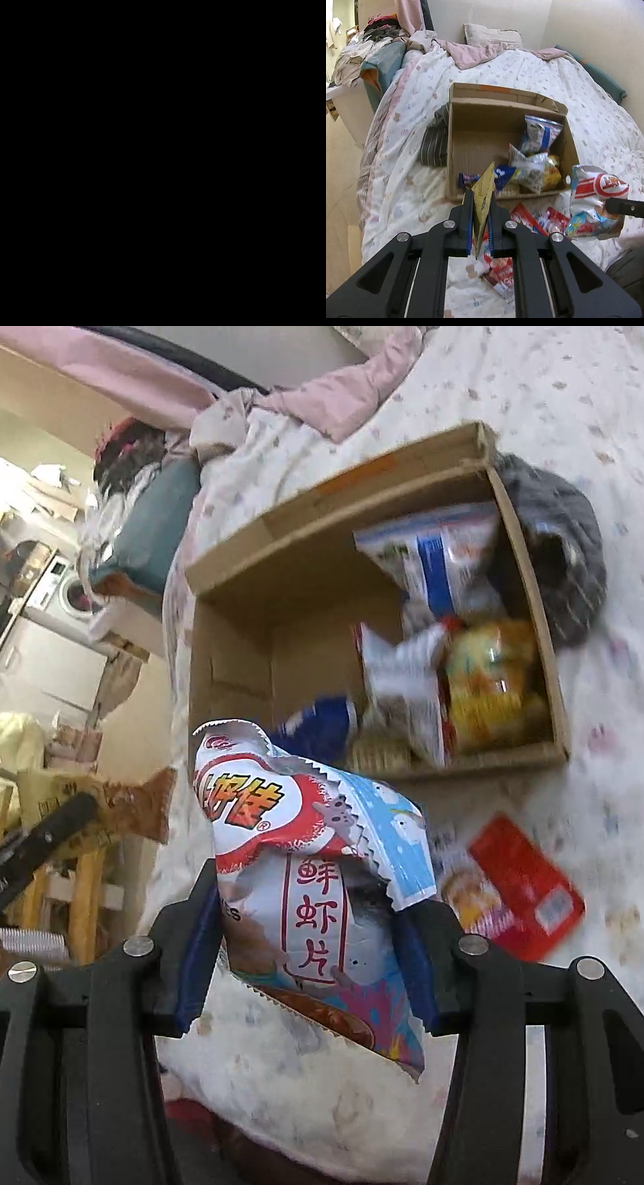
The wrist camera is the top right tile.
**Depth reading at the dark striped cloth seen at [434, 144]?**
33.2 centimeters or so.

**Distance, the dark striped cloth seen at [434, 144] to the spot at pixel [484, 95]?**
Around 22.7 centimeters.

**Give the depth of the spot at pixel [484, 95] relative to the camera.**
Estimated at 43.9 centimeters.

**What's the z-distance of the spot at pixel [461, 33] from the camera?**
Maybe 109.6 centimeters.

